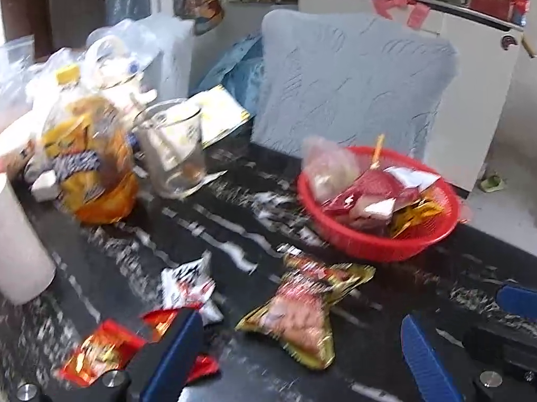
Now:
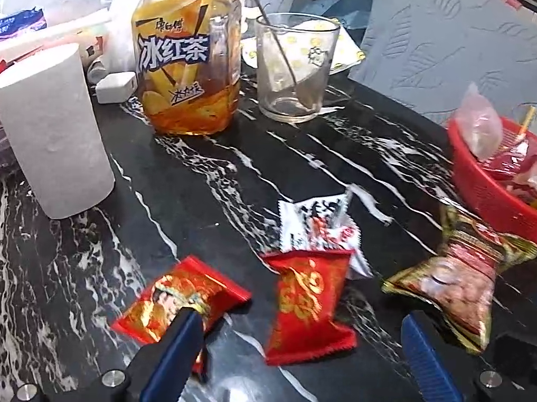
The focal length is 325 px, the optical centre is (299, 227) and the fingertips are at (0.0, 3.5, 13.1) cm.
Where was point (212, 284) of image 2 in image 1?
[118, 337]
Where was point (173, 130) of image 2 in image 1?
[93, 220]
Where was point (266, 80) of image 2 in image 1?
[158, 163]
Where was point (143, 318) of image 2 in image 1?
[77, 367]
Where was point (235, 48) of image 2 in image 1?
[121, 150]
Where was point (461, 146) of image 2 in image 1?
[306, 194]
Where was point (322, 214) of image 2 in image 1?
[184, 278]
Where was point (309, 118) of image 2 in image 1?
[196, 189]
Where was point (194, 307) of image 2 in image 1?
[106, 354]
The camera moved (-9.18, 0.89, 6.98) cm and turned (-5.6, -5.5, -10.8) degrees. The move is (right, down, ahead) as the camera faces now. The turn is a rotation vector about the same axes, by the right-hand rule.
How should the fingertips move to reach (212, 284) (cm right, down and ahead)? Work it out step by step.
In image 1: (118, 337)
Lens distortion: too large to triangulate
Estimated depth ≈ 18.4 cm
Right of the camera ≈ -5.1 cm
Down from the camera ≈ 3.3 cm
Offset = (right, down, depth) - fingertips = (-5.1, 3.3, 18.4) - (0.0, 3.5, 13.1) = (-5.1, -0.2, 5.3) cm
Between the fingers? no
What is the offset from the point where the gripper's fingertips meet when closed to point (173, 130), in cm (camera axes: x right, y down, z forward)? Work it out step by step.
In image 1: (93, 220)
Lens distortion: too large to triangulate
Estimated depth ≈ 29.6 cm
Right of the camera ≈ -12.5 cm
Down from the camera ≈ -9.8 cm
Offset = (right, down, depth) - fingertips = (-12.5, -9.8, 29.6) - (0.0, 3.5, 13.1) = (-12.5, -13.3, 16.5) cm
Between the fingers? no
